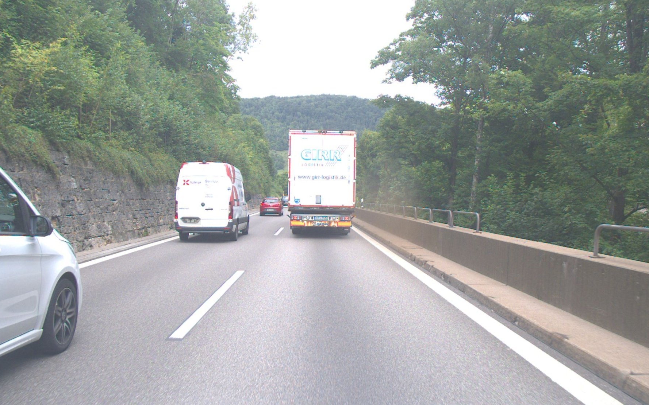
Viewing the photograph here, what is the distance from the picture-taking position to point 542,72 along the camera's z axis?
28420 mm

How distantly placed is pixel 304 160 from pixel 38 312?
16.6m

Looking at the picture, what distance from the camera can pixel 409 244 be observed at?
59.0ft

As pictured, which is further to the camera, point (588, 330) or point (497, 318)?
point (497, 318)

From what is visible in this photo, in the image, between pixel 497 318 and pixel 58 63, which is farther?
pixel 58 63

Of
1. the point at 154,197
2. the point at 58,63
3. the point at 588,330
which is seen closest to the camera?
the point at 588,330

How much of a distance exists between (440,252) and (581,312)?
26.5 ft

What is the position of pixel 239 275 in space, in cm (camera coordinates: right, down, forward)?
(-166, 135, 1146)

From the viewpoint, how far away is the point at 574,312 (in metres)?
7.42

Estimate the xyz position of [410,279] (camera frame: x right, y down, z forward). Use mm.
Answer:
(1667, 1417, 11409)

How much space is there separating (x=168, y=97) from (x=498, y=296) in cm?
2525

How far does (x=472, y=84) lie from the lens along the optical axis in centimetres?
3200

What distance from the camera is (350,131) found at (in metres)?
21.6

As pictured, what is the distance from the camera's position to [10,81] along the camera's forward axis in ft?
49.1

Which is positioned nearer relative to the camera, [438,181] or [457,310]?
[457,310]

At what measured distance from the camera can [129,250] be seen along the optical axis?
16.2 metres

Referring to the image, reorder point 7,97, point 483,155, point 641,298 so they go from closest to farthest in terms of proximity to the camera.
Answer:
point 641,298 → point 7,97 → point 483,155

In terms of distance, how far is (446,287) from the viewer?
10299 millimetres

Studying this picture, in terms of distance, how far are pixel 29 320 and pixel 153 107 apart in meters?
21.2

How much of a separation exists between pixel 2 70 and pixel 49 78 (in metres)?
1.40

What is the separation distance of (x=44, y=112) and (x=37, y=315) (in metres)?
10.9

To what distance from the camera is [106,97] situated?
61.3 feet

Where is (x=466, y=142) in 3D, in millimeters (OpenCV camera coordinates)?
(9724, -3914, 40431)
